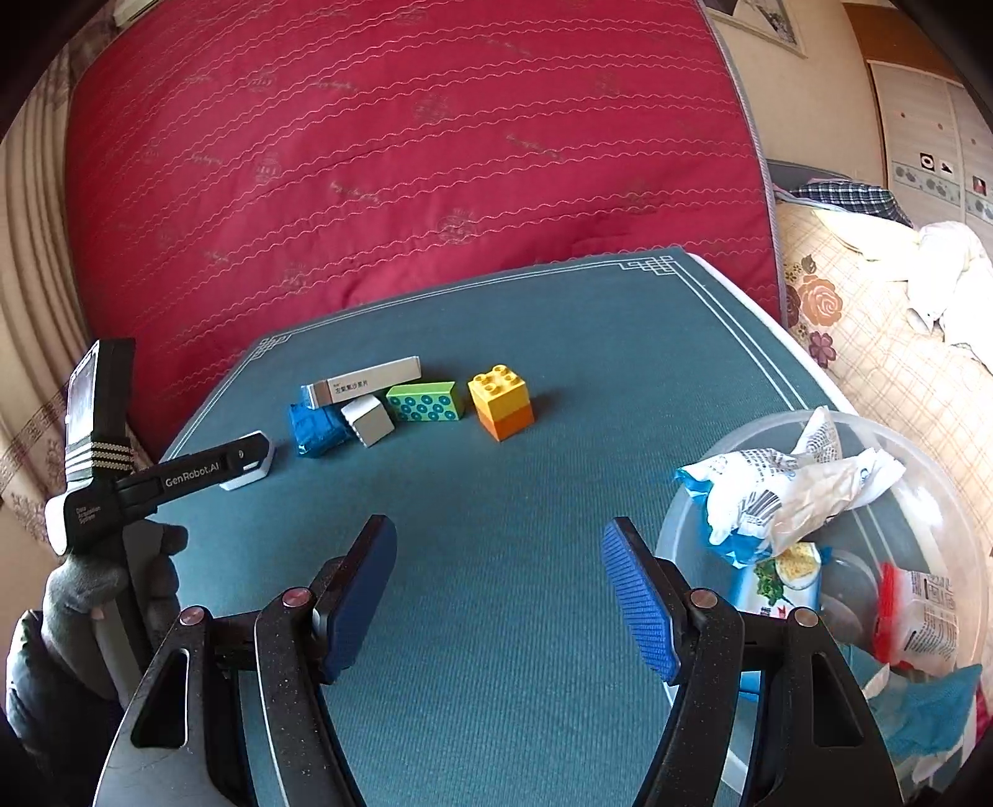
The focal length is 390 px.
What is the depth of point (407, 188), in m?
0.550
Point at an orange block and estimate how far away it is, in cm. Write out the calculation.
Location: (519, 418)
Opposite edges: (483, 426), (533, 419)
Span in pixels = sqrt((533 - 483)**2 + (426 - 419)**2) = 50 px
True span ~ 3.8 cm
Distance from the camera = focal length * true span / span in pixels = 390 * 3.8 / 50 = 29.6 cm
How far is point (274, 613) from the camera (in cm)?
6.6
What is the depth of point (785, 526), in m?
0.118
